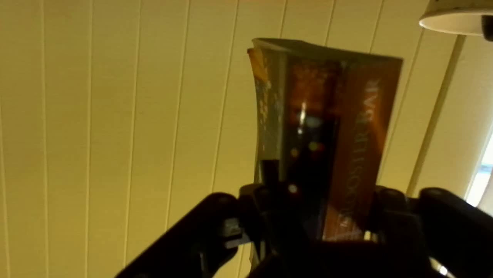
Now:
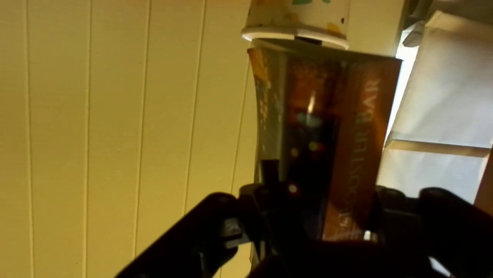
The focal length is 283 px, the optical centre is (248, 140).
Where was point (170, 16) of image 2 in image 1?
[302, 10]
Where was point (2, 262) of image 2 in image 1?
[145, 217]
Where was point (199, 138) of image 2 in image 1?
hidden
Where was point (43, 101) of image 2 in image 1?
[191, 84]
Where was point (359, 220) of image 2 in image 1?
on the gripper
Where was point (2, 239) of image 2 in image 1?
[148, 198]
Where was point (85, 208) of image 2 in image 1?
[213, 178]
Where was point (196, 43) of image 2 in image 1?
[322, 34]
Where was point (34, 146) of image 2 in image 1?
[180, 122]
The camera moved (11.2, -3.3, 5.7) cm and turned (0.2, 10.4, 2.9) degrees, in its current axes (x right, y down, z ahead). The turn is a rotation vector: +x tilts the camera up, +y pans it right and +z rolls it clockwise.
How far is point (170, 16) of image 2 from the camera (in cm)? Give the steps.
In image 1: (302, 10)
Lens distortion: small
Without the rotation = (302, 10) rotated by (-0.2, -10.4, -2.9) degrees = (244, 12)
Parallax in x = 244 − 170 = 74 px
Pixels from centre = 244 − 248 = -4 px
Depth = (focal length × move right − pixels from centre × move ahead) ÷ parallax = (283 × 11.2 − (-4) × 5.7) ÷ 74 = (3169.6 − (-22.8)) ÷ 74 = 3192.4 ÷ 74 = 43.1 cm
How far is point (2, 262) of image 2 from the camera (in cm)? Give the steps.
In image 1: (145, 217)
Lens distortion: small
Without the rotation = (145, 217) rotated by (-0.2, -10.4, -2.9) degrees = (86, 232)
Parallax in x = 86 − 2 = 84 px
Pixels from centre = 86 − 248 = -162 px
Depth = (focal length × move right − pixels from centre × move ahead) ÷ parallax = (283 × 11.2 − (-162) × 5.7) ÷ 84 = (3169.6 − (-923.4)) ÷ 84 = 4093 ÷ 84 = 48.7 cm
